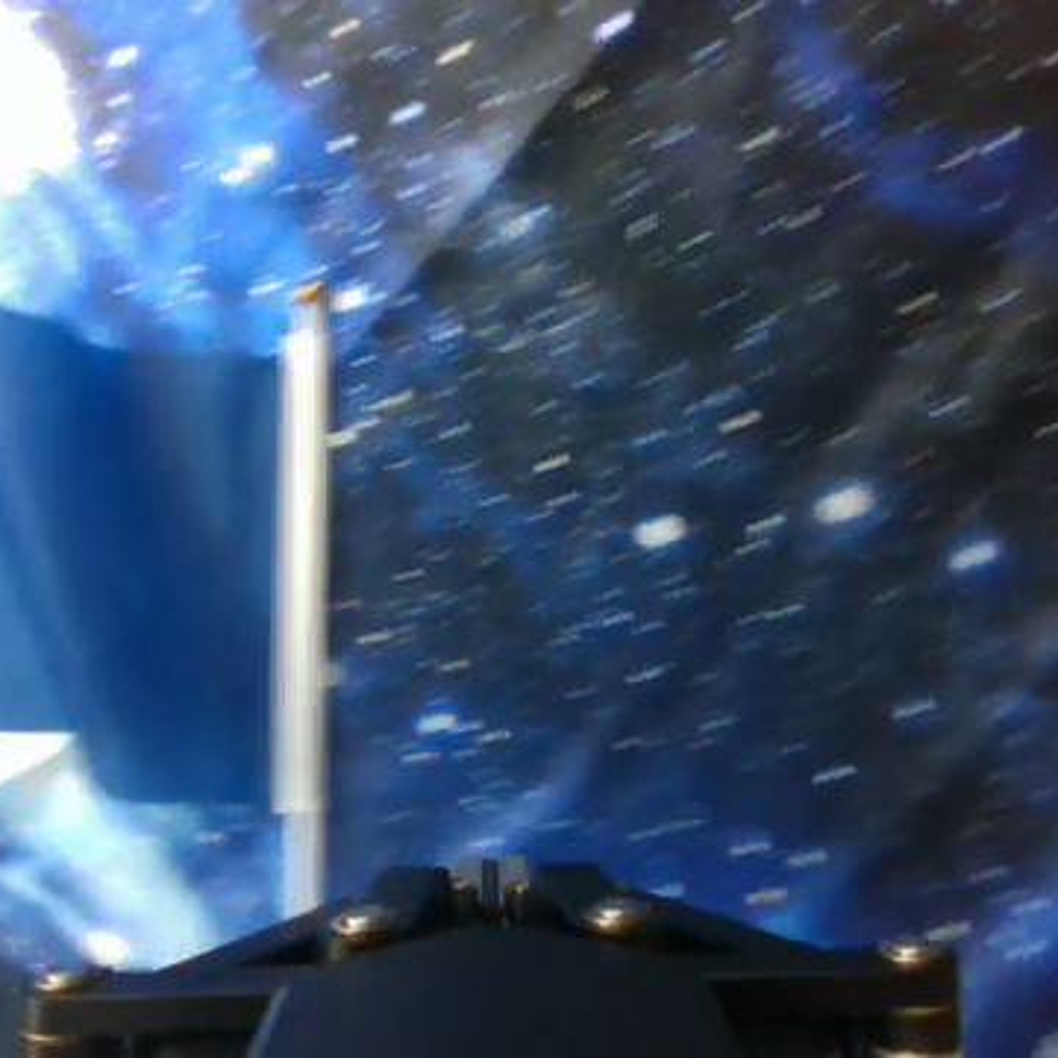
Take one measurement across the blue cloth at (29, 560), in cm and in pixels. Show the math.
Real size: about 12.8 cm
Opposite edges: (24, 730), (38, 322)
Apparent size = sqrt((38 - 24)^2 + (730 - 322)^2) = 408 px
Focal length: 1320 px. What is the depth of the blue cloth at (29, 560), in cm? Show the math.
Depth = focal length * real size / apparent size = 1320 * 12.8 / 408 = 41.4 cm
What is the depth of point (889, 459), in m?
0.378
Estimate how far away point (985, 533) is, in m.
0.375
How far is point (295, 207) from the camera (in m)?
0.399
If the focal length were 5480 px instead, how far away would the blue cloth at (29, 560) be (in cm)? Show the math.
Depth = focal length * real size / apparent size = 5480 * 12.8 / 408 = 171.9 cm
